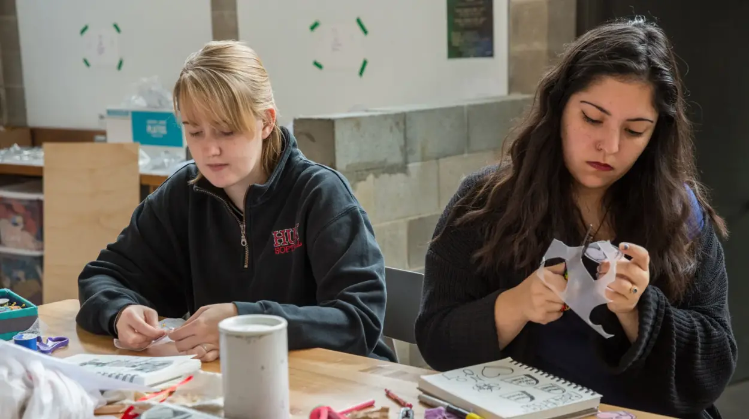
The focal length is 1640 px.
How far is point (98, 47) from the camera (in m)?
7.530
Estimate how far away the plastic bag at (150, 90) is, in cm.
677.5
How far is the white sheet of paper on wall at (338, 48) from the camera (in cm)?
650.9
